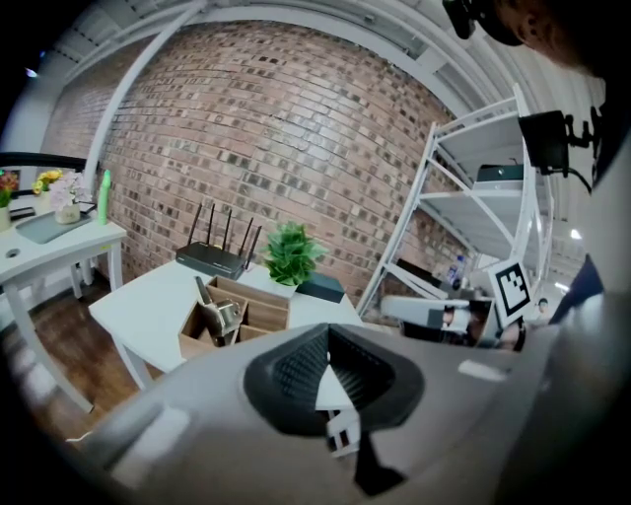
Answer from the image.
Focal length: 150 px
[request] For my depth test, please say which of the surface at 266,161 and the surface at 454,242 is the farther object. Tell me briefly.
[reply] That would be the surface at 454,242.
[request] Tell me which of the container at pixel 259,308 and the surface at 269,281 sits nearer to the lens. Tell me briefly.
[reply] Closer: the container at pixel 259,308
[request] Camera-to-surface at 194,157 range? Report lengths in millimeters. Tell me briefly.
[reply] Depth: 542mm.
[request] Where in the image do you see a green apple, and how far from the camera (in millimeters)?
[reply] The camera can't see the green apple from here.
